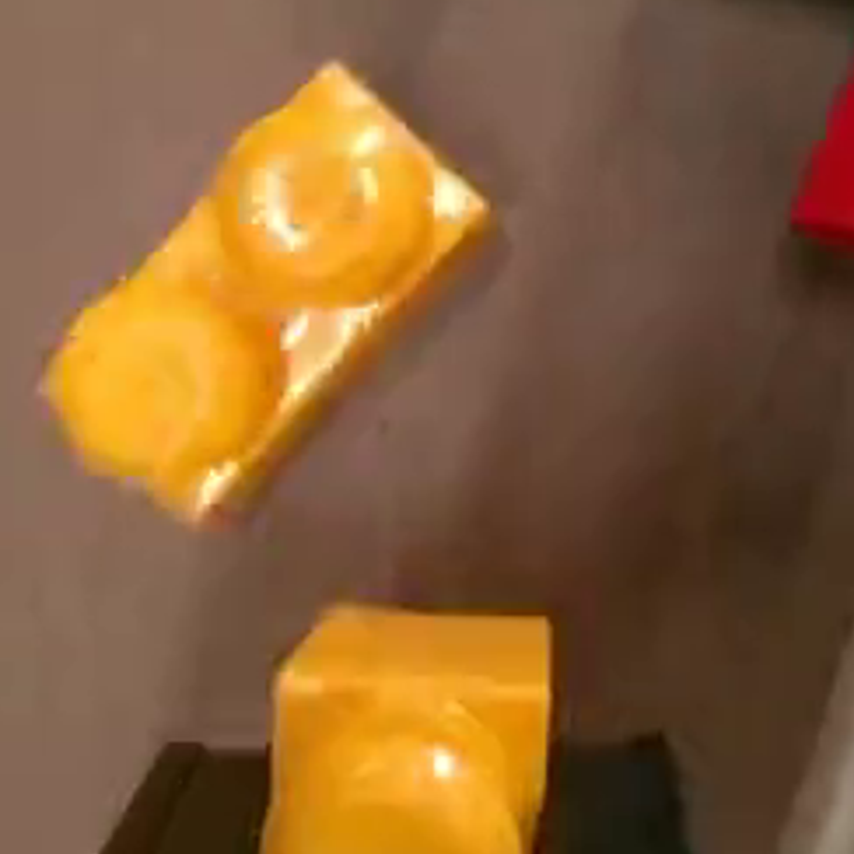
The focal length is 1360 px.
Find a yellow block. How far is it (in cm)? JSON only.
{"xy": [190, 372], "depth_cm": 17.4}
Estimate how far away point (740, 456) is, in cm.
22.5
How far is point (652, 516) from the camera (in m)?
0.227
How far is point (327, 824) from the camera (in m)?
0.119
